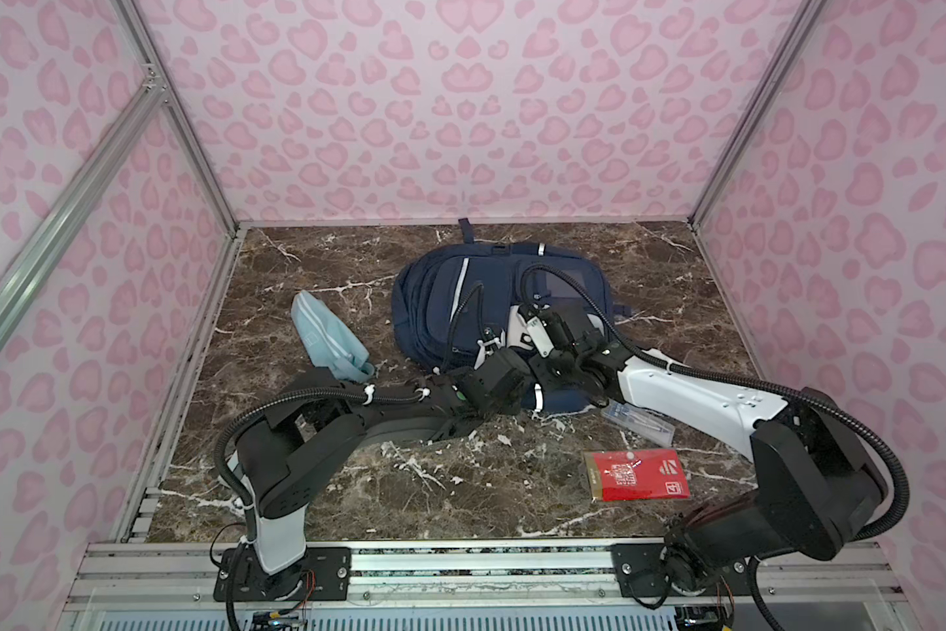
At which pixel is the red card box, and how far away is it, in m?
(613, 476), 0.835 m
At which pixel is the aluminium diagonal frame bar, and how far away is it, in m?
(150, 91), 0.913 m
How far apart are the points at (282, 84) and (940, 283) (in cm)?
113.2
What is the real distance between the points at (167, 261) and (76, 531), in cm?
49.6
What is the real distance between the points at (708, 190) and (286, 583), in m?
1.170
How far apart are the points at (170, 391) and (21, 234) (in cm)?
44.9
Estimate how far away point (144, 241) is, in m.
0.942
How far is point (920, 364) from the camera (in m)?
0.713
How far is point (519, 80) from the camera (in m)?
0.989
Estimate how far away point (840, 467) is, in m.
0.457
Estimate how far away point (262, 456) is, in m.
0.478
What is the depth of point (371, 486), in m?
0.835
